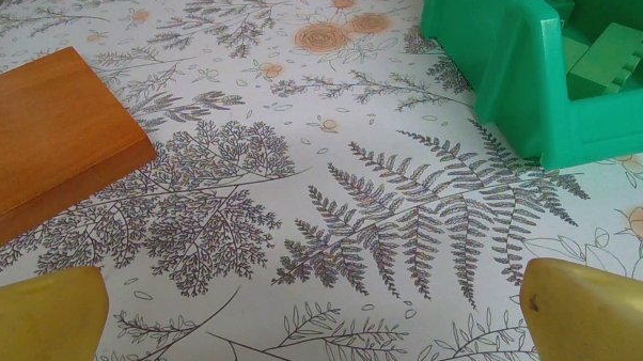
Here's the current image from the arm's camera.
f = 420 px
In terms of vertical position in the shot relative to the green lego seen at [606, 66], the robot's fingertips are further down.
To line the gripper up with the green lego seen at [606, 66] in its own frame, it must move 7 mm up.
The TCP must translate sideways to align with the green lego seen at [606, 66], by 158 mm right.
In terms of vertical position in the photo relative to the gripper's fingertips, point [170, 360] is further down.
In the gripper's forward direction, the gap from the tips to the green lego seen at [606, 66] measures 144 mm.
